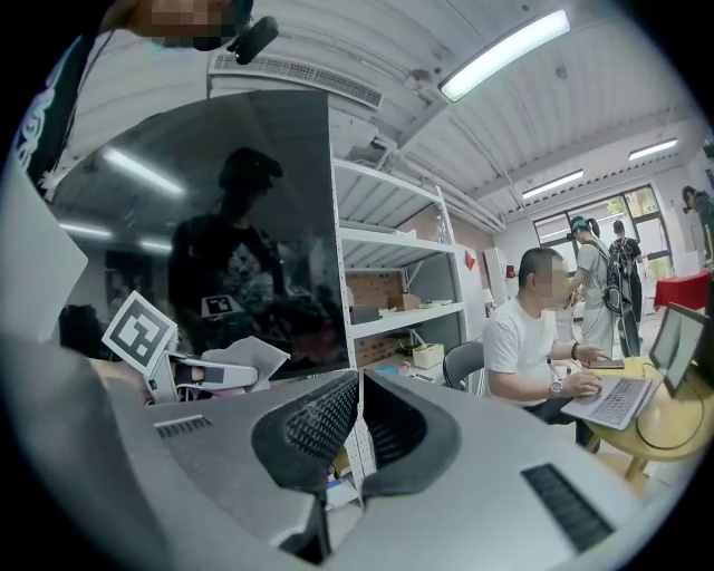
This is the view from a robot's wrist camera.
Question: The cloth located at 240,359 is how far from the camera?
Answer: 193 millimetres.

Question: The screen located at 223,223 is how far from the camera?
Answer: 226 millimetres.

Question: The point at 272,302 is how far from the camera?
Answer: 252 millimetres.

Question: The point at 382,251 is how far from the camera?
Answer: 1079 millimetres.

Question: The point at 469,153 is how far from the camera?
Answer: 1689 millimetres.

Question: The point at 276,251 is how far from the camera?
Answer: 256 millimetres.

